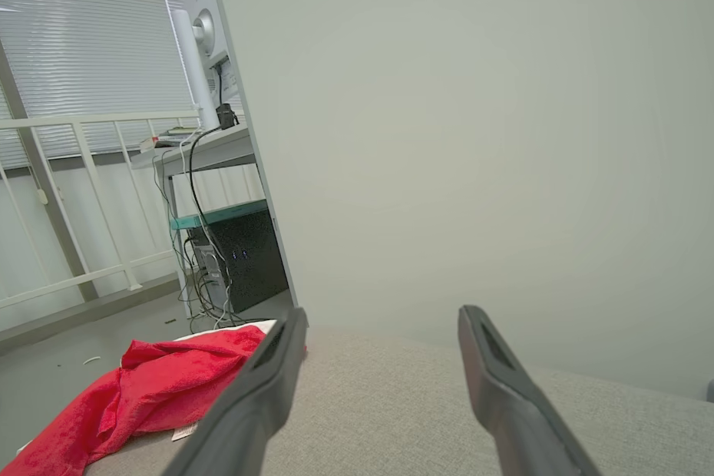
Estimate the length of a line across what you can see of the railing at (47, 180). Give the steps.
True size ~ 82.6 cm
Edge pixels: (39, 118), (63, 289)
Apparent size = sqrt((63 - 39)**2 + (289 - 118)**2) = 173 px
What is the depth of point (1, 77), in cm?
160.3
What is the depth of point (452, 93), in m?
0.623
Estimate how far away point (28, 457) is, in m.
0.319
